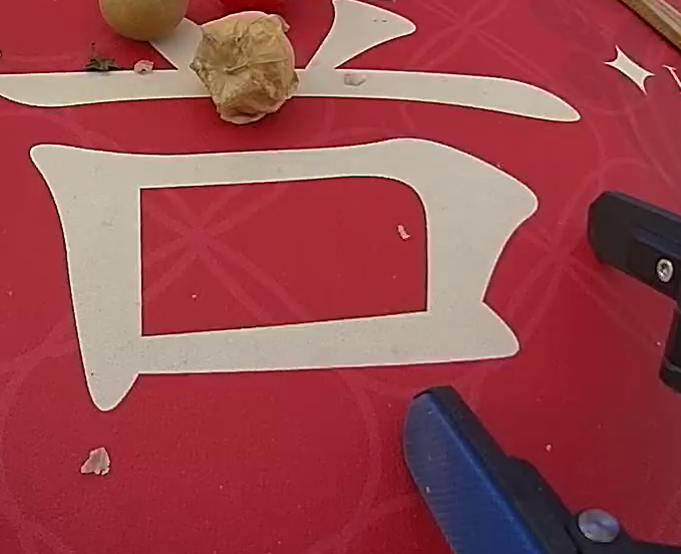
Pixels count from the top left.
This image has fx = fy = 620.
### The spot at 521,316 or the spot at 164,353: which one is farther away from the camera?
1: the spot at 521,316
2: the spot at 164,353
1: the spot at 521,316

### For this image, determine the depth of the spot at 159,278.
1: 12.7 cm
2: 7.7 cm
1: 12.7 cm

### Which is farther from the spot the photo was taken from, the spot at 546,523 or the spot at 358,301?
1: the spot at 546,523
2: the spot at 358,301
2: the spot at 358,301

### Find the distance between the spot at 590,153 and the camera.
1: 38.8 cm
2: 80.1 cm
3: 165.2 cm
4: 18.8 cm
4: 18.8 cm

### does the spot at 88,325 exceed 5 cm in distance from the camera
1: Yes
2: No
1: Yes

